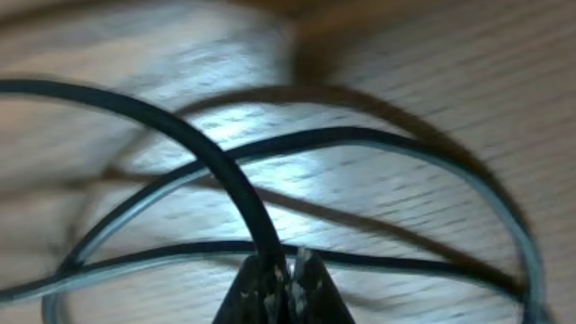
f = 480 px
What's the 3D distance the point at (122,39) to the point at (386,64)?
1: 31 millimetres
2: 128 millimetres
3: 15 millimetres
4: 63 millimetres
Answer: 4
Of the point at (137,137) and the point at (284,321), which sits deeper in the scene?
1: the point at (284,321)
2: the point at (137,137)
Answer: 2
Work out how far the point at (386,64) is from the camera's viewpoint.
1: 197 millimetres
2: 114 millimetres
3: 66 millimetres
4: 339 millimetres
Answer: 2
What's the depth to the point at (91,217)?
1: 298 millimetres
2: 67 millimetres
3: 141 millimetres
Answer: 3
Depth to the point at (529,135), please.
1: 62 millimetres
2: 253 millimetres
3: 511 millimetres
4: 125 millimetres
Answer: 4
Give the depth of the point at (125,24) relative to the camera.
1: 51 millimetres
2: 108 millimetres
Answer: 2
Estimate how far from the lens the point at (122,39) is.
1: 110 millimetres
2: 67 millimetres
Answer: 1
